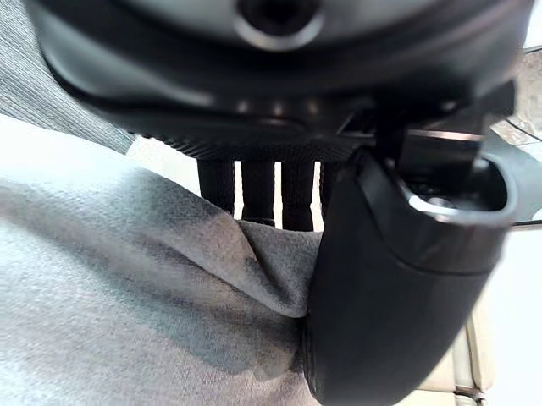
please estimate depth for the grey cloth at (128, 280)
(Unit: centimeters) About 7.9 cm.
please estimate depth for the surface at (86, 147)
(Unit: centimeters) About 8.9 cm.
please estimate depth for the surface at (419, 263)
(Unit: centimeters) About 4.8 cm.
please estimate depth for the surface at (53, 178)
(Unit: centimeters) About 8.4 cm.
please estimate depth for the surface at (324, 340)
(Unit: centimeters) About 7.1 cm.
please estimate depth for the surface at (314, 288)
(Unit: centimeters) About 7.4 cm.
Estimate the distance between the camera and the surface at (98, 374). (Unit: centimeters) About 7.7 cm.
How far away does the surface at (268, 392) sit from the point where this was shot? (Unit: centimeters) About 8.1 cm.
